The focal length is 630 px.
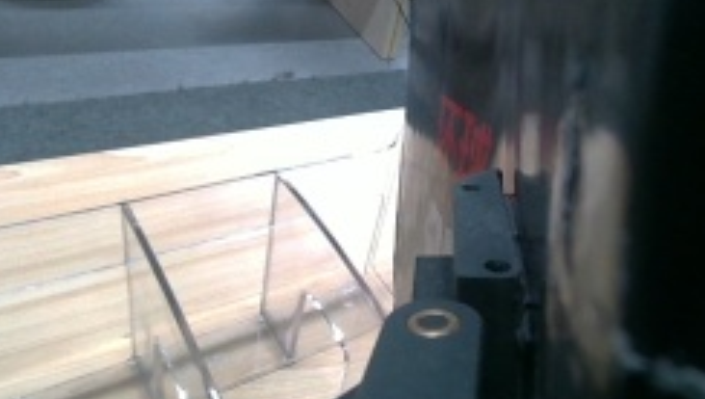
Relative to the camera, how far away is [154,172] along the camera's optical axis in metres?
0.527

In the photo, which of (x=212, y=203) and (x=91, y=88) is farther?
(x=91, y=88)

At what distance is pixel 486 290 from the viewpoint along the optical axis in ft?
0.276

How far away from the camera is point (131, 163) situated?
53.1 centimetres

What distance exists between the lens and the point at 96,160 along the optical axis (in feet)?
1.727

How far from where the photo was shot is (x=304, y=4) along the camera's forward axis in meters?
2.145

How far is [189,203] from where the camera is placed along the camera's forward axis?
339mm

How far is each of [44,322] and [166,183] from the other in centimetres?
14.6

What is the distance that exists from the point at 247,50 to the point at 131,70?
32.5cm

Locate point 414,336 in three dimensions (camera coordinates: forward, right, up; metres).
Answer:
(0.074, 0.007, -0.016)

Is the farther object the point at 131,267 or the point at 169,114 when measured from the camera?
the point at 169,114

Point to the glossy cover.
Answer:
(469, 114)

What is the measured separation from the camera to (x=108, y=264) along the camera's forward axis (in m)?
0.338

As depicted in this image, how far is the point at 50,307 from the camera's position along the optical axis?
41.8cm

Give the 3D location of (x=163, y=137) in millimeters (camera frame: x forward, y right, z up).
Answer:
(1498, -417, 141)

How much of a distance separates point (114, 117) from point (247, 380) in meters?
1.255

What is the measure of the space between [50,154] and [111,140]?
0.119 m

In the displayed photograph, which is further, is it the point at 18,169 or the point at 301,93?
the point at 301,93
